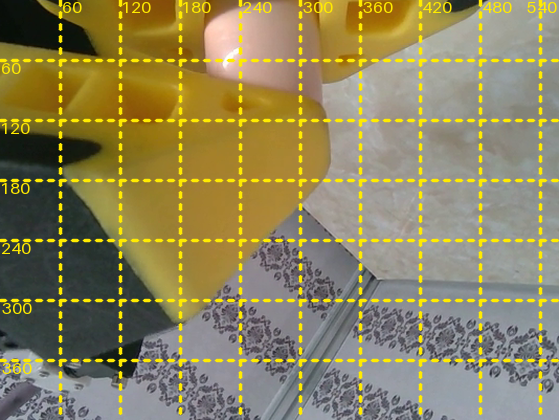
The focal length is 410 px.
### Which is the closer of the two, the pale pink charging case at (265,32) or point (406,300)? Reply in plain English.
Going with the pale pink charging case at (265,32).

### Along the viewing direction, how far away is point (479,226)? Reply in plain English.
That's 45.9 centimetres.

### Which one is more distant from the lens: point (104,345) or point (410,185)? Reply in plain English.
Point (410,185), by depth.

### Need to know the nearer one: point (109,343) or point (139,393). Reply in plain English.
It's point (109,343).

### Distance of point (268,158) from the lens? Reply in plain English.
Somewhere near 6.0 centimetres.

